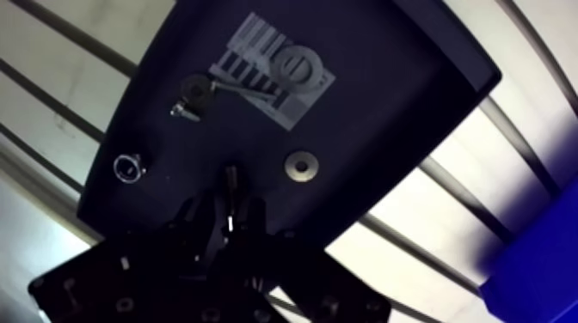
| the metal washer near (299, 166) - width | 2 cm |
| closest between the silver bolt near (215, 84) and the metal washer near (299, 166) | the silver bolt |
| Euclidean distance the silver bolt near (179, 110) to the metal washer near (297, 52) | 6 cm |
